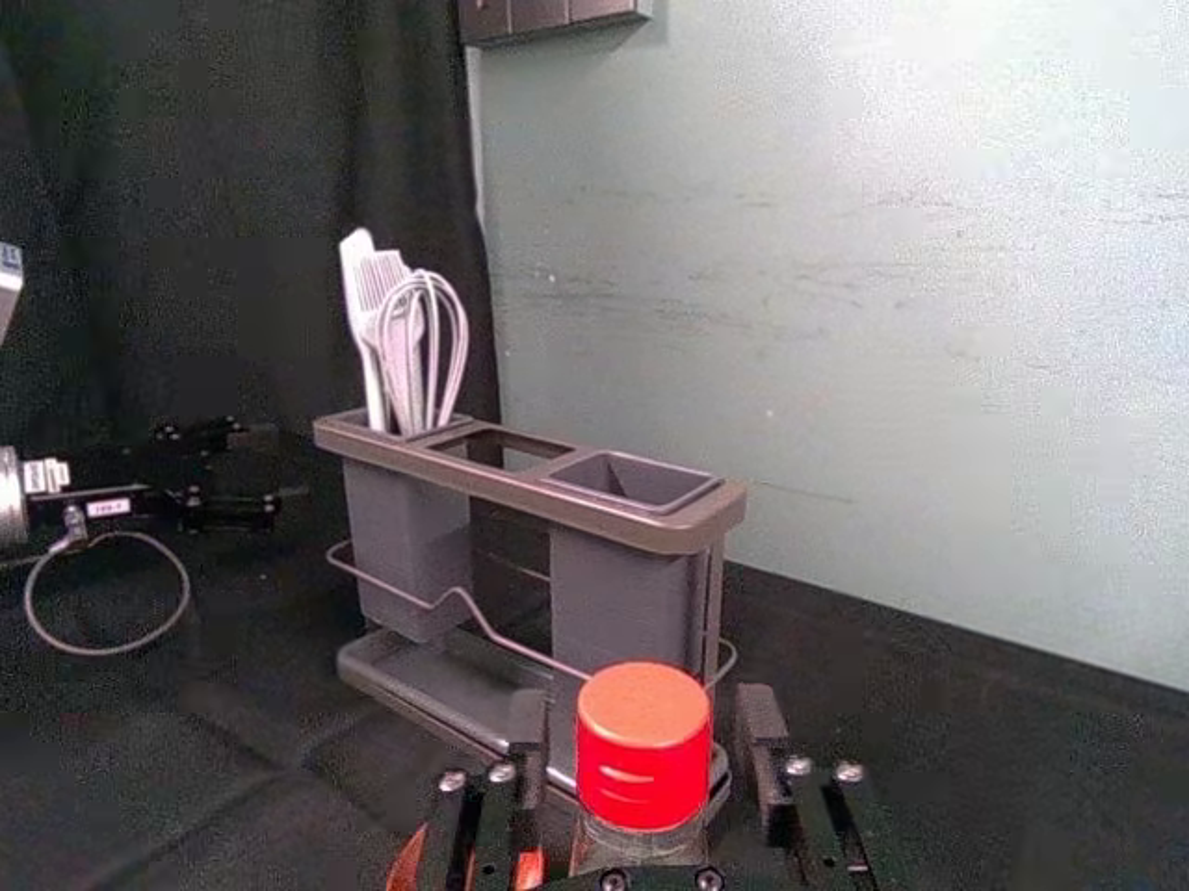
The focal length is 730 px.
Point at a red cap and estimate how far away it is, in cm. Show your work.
Position in the image: (645, 747)
Edges: (644, 661), (644, 834)
Apparent size = 834 − 661 = 173 px
Physical size ≈ 3.5 cm
Distance = focal length × physical size / apparent size = 730 × 3.5 / 173 = 14.8 cm
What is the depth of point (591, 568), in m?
0.308
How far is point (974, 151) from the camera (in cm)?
66.4
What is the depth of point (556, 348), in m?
1.007
